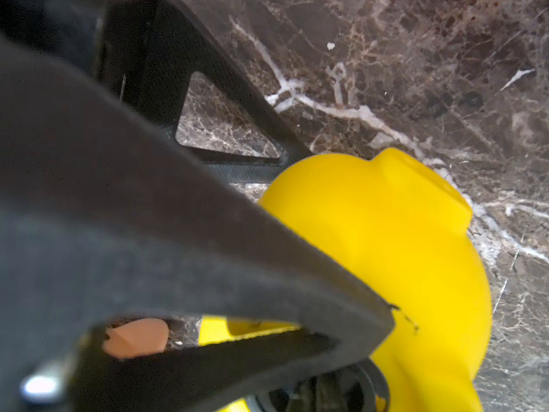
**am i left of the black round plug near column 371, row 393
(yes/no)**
yes

